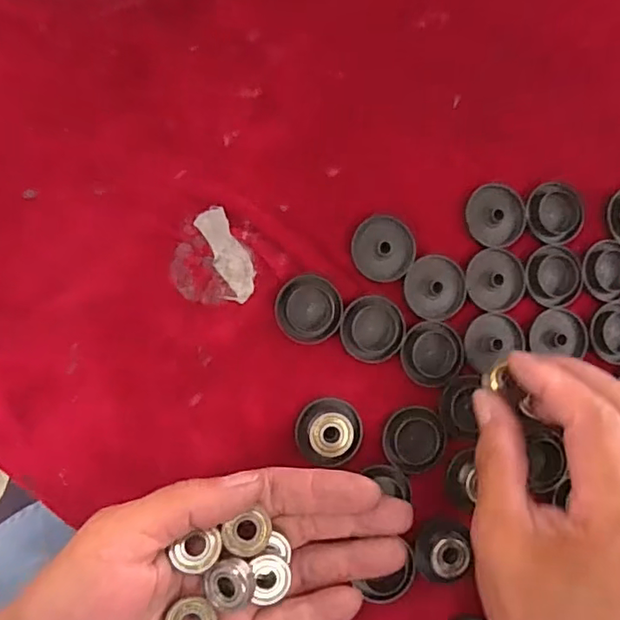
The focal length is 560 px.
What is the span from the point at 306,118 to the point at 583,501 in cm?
21.1

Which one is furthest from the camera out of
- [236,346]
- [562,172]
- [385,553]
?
[562,172]

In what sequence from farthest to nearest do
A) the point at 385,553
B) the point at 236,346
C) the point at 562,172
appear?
the point at 562,172 → the point at 236,346 → the point at 385,553

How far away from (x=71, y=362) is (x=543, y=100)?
0.920ft

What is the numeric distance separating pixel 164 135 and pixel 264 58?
6.4 cm

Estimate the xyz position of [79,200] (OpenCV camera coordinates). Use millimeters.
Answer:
(-110, -53, 266)

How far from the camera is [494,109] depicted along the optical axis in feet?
0.982

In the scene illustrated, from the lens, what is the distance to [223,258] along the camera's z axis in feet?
0.898

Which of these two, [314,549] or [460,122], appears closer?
[314,549]

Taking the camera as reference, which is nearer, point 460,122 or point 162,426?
point 162,426

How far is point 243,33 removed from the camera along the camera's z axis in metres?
0.278

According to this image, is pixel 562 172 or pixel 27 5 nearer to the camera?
pixel 27 5

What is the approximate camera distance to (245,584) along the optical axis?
0.759 feet

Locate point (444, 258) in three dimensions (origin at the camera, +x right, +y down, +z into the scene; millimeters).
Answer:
(70, -27, 291)

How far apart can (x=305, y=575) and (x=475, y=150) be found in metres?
0.228

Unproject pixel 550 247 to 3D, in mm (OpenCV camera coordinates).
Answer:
(129, -34, 298)

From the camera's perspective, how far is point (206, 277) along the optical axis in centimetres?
27.2

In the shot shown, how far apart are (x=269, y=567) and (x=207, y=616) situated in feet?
0.103

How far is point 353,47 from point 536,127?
10.8cm

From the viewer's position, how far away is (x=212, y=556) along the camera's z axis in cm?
23.0

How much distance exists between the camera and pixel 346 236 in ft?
0.933

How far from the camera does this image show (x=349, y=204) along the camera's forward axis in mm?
286

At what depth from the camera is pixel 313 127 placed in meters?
0.284
